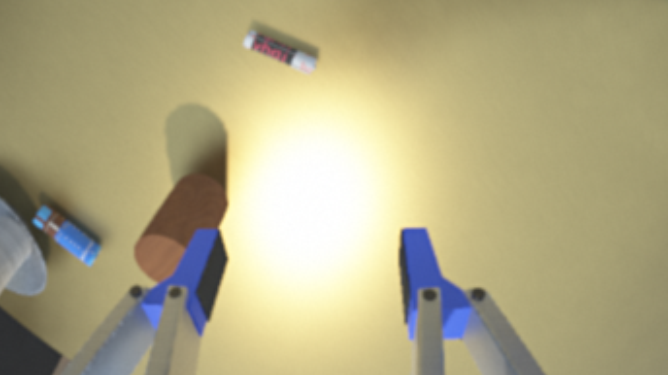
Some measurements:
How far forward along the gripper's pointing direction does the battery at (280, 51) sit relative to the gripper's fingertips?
11.8 cm

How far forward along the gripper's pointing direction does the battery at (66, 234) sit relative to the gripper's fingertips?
11.7 cm

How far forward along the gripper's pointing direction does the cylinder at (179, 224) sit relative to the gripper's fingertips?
7.1 cm

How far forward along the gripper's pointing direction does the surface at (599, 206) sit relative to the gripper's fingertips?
11.8 cm

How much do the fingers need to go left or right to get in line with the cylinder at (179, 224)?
9.3 cm left

